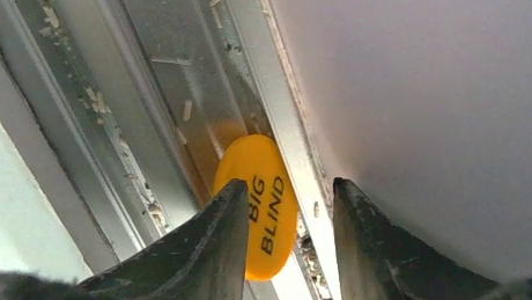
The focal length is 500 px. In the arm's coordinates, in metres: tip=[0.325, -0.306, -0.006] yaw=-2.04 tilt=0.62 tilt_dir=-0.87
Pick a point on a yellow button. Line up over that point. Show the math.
Yellow button: at (252, 162)
Spot straight below the gripper: (271, 157)
Error right in the image ≈ -0.008 m
Error up in the image ≈ 0.000 m
Image right, in the arm's axes = (cos(yaw), sin(yaw)) = (cos(-2.04), sin(-2.04)) = (-0.452, -0.892)
Image up, in the arm's axes = (-sin(yaw), cos(yaw)) = (0.892, -0.452)
Move = error right × image right + error up × image up = -0.008 × (-0.452, -0.892) + 0.000 × (0.892, -0.452) = (0.004, 0.007) m
Target = tip + move = (0.325, -0.306) + (0.004, 0.007) = (0.329, -0.299) m
Distance to move = √(0.004² + 0.007²) = 0.008 m
Lined up already (within 0.02 m)? 0.008 < 0.02, so yes
